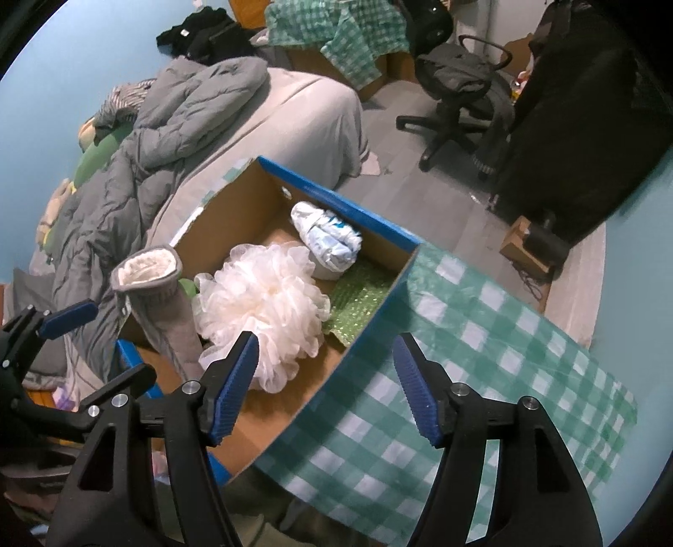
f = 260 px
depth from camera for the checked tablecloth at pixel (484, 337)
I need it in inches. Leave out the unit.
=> 11.1
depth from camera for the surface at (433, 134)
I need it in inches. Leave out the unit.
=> 49.9
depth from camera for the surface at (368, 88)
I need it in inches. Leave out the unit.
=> 54.7
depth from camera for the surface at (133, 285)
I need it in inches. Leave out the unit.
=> 7.1
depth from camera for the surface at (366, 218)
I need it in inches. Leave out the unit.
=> 9.7
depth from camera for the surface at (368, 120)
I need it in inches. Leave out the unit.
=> 54.4
